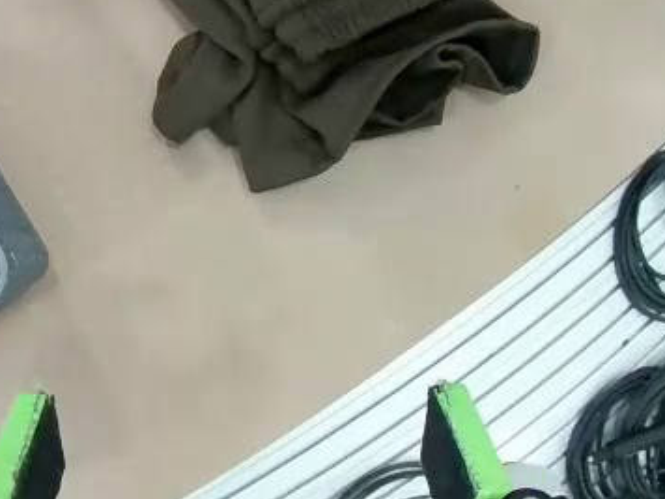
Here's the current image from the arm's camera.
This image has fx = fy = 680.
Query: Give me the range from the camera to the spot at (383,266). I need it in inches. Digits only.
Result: 20.1
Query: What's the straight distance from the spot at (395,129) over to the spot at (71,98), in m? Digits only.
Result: 0.245
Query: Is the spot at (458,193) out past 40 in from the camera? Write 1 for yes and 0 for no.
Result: 0
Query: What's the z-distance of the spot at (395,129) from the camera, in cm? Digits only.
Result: 49.1
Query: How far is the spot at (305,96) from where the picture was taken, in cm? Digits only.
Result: 46.2
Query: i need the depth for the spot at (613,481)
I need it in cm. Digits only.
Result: 67.0
